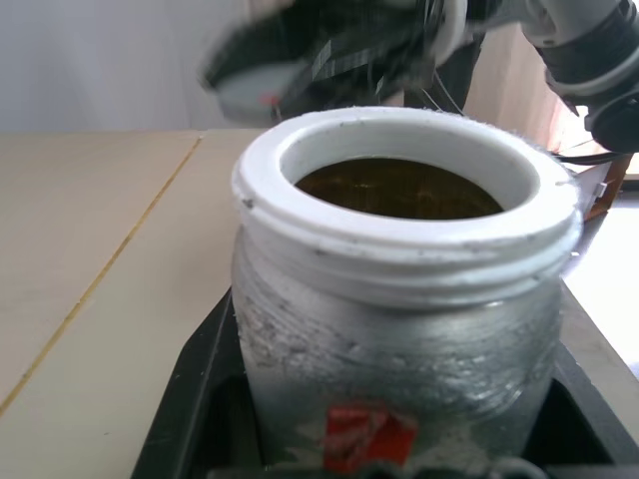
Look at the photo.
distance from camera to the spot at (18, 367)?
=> I'd say 26.2 cm.
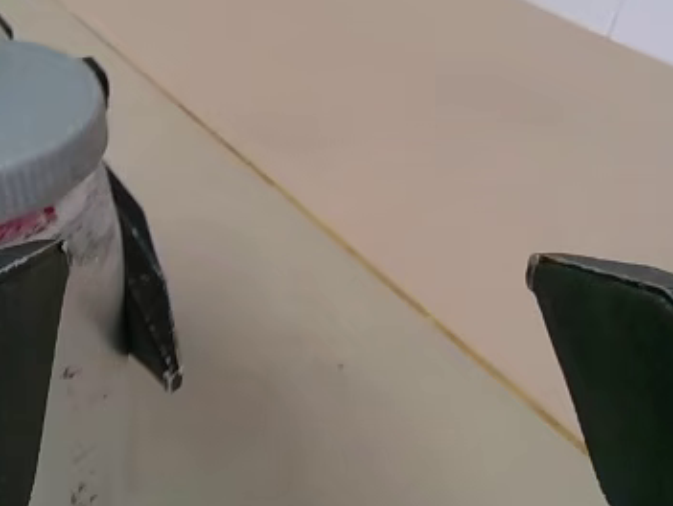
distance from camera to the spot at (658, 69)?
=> I'd say 67.1 cm.
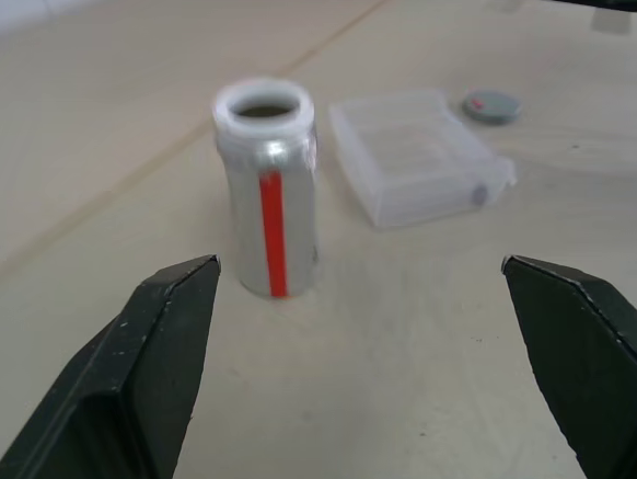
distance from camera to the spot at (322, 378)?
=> I'd say 20.3 cm.
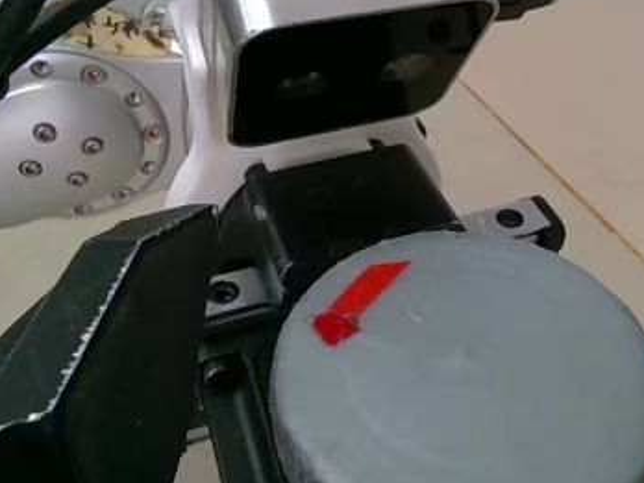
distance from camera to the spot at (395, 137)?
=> I'd say 15.7 cm.
